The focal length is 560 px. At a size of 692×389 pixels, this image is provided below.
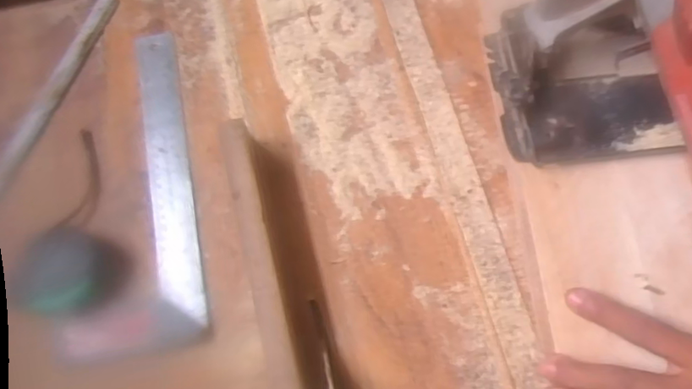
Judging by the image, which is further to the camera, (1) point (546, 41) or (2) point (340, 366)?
(2) point (340, 366)

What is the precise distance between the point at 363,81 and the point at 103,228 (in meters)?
0.271

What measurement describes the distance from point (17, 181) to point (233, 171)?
0.218 m

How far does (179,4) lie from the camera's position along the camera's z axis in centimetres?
56.9

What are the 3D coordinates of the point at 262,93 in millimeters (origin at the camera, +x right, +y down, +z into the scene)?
(-79, -96, 533)

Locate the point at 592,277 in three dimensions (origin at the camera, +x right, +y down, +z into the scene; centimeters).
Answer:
(16.8, 5.7, 38.2)

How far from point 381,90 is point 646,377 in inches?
12.56

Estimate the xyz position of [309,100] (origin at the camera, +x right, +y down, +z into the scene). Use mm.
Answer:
(-35, -89, 528)

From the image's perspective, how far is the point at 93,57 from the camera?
55.2 centimetres

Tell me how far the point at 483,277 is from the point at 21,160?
0.432 m

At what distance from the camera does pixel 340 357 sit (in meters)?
0.457

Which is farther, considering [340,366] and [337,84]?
[337,84]

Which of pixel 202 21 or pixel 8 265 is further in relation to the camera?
pixel 202 21

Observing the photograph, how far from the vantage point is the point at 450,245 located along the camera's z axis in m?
0.483

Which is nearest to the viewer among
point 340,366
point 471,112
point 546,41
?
point 546,41

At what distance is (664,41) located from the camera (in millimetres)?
324

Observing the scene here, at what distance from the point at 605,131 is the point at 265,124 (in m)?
0.287

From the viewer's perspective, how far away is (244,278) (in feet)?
1.566

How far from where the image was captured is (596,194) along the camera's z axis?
1.325 ft

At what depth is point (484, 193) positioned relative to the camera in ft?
1.634

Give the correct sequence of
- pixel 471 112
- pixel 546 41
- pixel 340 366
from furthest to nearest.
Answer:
1. pixel 471 112
2. pixel 340 366
3. pixel 546 41

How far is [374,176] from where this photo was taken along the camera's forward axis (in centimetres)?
50.4

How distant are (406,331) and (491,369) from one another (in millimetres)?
74
